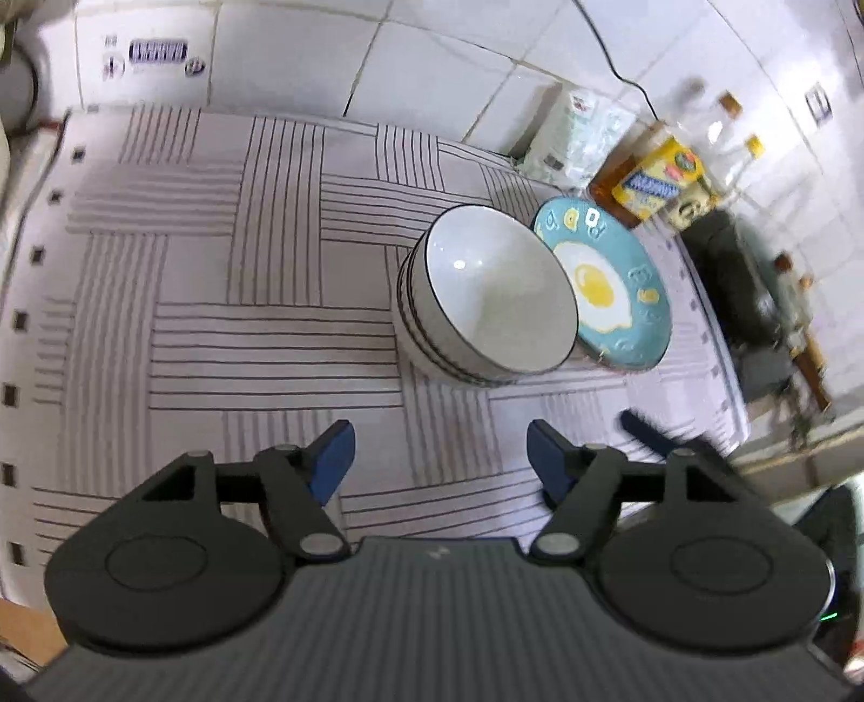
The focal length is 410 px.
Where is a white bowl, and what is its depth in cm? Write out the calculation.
Position in the image: (529, 325)
Opposite edges: (432, 226), (551, 369)
Size in the image = √((551 − 432)² + (369 − 226)²) = 186 px
Real size ≈ 11.4 cm
Distance from the camera = focal length × real size / size in the image = 410 × 11.4 / 186 = 25.1 cm
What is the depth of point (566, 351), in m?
0.249
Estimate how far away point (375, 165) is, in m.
0.368
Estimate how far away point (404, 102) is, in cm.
38.1
